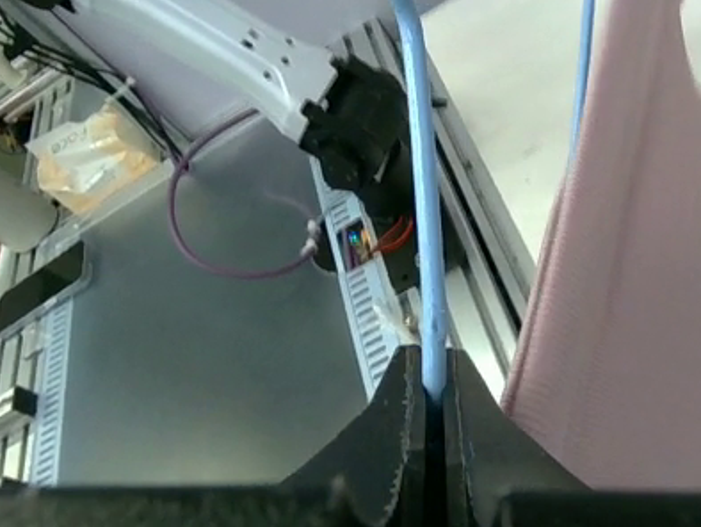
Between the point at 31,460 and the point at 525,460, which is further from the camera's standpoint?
the point at 31,460

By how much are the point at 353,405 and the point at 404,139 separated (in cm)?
22.8

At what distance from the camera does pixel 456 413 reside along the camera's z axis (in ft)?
0.33

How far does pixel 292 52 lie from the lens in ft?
1.79

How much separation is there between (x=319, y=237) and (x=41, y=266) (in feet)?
1.51

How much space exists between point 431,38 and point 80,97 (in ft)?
2.21

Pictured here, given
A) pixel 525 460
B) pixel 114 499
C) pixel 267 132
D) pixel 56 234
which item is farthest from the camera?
pixel 56 234

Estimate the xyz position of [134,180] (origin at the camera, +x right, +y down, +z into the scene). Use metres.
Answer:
(-0.275, -0.107, 0.943)

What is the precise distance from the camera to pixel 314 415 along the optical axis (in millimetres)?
587

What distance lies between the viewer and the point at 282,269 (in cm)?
70.3

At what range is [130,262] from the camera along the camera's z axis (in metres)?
0.86

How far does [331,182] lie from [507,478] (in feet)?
1.74

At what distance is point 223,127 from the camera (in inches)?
34.96

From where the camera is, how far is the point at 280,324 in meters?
0.67

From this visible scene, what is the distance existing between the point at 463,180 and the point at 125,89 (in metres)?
0.45

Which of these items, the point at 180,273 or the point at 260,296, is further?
the point at 180,273

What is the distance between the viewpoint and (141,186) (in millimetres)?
935

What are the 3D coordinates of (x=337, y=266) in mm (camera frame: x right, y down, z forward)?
(-11, 3, 666)

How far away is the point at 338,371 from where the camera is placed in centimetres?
59.9

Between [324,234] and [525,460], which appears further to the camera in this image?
[324,234]

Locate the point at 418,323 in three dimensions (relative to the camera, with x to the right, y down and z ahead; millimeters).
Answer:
(57, 49, 573)

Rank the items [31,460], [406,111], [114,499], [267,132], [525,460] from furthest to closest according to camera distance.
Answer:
[267,132], [31,460], [406,111], [525,460], [114,499]

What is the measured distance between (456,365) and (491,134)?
556 millimetres
